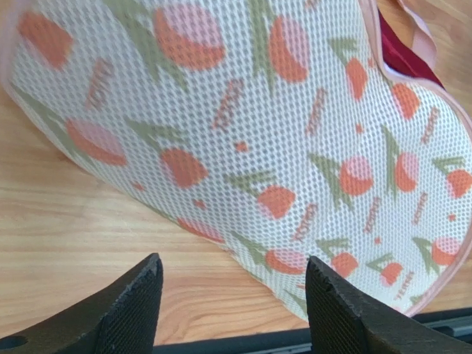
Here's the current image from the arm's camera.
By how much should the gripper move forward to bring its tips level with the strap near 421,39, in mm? 224 mm from the fingertips.
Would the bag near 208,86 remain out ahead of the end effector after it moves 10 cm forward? no
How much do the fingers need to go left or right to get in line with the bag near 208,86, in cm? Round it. For the bag near 208,86: 1 cm left.
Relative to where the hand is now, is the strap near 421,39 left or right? For the strap near 421,39, it's right.
